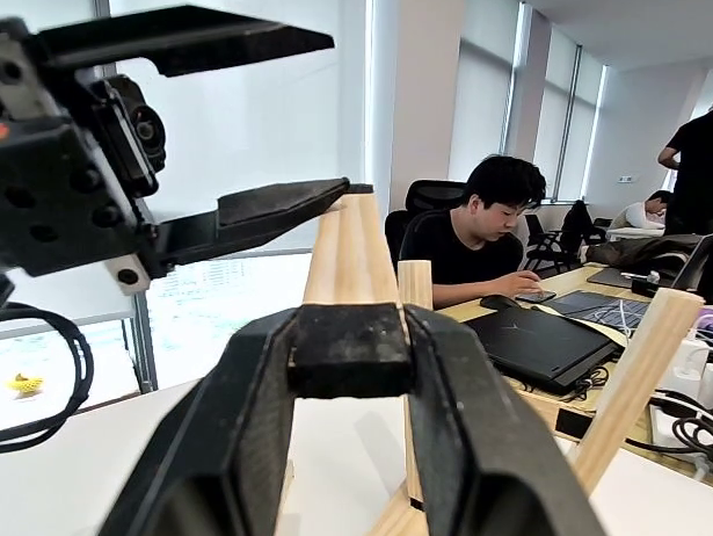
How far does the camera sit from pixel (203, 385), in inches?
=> About 2.5 inches.
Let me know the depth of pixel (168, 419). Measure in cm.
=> About 5.9 centimeters.
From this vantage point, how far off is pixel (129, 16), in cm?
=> About 9.1 centimeters.
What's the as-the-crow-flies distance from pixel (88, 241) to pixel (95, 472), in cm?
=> About 39.9 centimeters.
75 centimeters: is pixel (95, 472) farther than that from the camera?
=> No.
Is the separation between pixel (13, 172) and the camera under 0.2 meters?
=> Yes.
